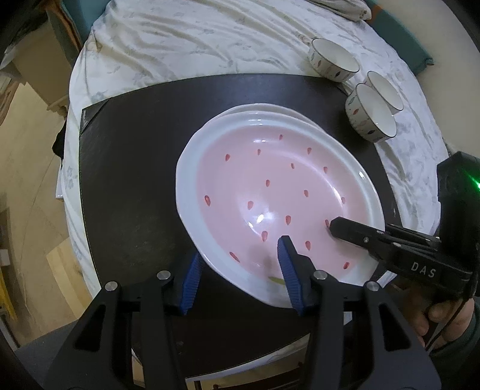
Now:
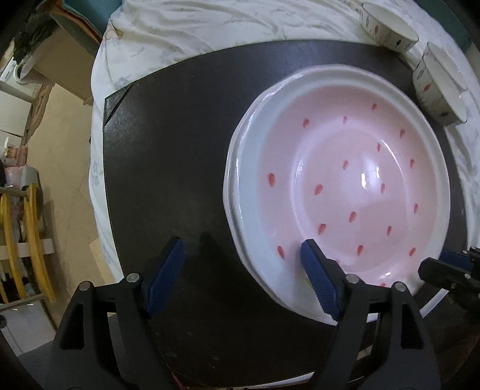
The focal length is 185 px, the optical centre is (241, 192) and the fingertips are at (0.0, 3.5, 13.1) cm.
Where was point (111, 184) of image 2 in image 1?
[85, 188]
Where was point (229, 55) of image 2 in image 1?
[189, 85]
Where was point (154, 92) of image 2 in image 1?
[125, 111]
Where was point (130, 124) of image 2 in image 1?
[103, 137]
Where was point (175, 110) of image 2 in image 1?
[143, 129]
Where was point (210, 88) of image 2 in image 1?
[172, 113]
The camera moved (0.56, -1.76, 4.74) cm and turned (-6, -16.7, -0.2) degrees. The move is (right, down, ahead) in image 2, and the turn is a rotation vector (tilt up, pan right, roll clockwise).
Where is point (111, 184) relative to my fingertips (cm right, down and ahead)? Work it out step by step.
Same point in image 1: (85, 188)
Lens distortion: too large to triangulate
Depth by eye ≈ 16.1 cm
Right of the camera ≈ -13.7 cm
Down from the camera ≈ -0.9 cm
From the fingertips = (right, down, depth) - fingertips = (-13.7, -0.9, 16.1) - (0.0, 3.5, 13.1) = (-13.7, -4.4, 3.0) cm
Between the fingers? no
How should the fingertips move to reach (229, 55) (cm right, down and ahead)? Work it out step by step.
Same point in image 1: (189, 85)
Lens distortion: too large to triangulate
Depth by eye ≈ 16.8 cm
Right of the camera ≈ -1.3 cm
Down from the camera ≈ -15.5 cm
From the fingertips = (right, down, depth) - fingertips = (-1.3, -15.5, 16.8) - (0.0, 3.5, 13.1) = (-1.3, -19.0, 3.7) cm
Between the fingers? no
